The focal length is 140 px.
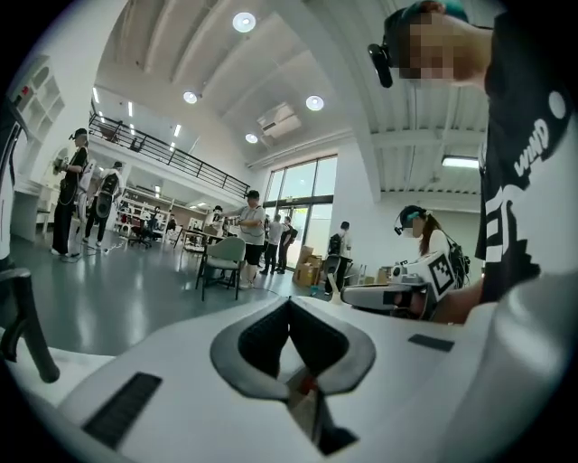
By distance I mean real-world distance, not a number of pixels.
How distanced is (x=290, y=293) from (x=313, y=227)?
2.660 metres

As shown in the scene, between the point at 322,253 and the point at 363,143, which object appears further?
the point at 322,253

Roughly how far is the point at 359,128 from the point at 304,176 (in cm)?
386.1

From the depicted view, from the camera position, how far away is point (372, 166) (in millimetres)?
1889

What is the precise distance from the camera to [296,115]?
12.383 feet

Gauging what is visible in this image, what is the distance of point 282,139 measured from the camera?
5.275 meters

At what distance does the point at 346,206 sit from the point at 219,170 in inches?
210.95

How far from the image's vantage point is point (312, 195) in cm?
470.1

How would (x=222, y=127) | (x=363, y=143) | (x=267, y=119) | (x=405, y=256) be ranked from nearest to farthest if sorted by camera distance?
1. (x=363, y=143)
2. (x=405, y=256)
3. (x=267, y=119)
4. (x=222, y=127)

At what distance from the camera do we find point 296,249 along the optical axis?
471.4 cm

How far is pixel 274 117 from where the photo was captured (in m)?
3.800

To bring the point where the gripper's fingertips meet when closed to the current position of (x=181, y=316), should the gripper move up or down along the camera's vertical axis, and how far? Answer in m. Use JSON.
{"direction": "down", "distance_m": 0.700}

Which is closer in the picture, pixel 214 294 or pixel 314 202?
pixel 214 294

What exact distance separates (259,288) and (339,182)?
3.475 meters

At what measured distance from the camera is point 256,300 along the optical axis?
1710 mm

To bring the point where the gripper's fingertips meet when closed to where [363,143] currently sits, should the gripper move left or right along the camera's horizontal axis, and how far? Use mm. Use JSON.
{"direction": "right", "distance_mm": 1011}

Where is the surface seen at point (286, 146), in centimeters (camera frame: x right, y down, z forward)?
(-4.9, -342.3, 511.0)

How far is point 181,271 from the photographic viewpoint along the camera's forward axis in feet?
6.266

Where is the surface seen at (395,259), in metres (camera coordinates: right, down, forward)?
(2.379, 0.674, 2.525)

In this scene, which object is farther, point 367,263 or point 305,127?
point 305,127

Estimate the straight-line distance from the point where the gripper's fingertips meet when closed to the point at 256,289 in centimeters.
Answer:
232.9

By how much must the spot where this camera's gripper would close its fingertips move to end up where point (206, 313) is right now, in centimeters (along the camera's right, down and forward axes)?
(-79.4, 75.4, 96.4)

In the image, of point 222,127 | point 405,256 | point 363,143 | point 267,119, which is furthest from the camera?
point 222,127

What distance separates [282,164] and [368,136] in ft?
15.162

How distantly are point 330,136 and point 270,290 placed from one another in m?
4.795

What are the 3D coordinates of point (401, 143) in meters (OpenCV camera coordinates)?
(1.522, -1.160, 1.319)

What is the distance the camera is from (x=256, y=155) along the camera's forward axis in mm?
6375
